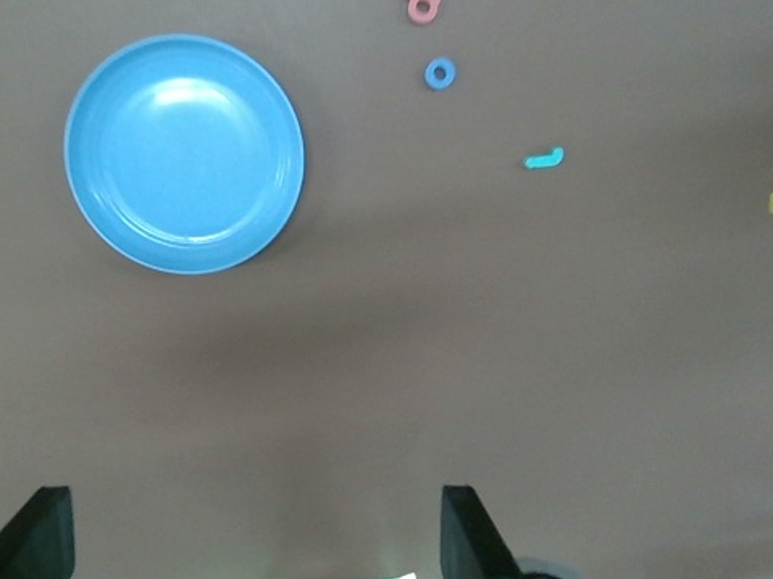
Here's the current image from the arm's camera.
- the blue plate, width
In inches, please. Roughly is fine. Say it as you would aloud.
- eight inches
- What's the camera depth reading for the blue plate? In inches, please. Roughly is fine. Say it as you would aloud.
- twenty-one inches
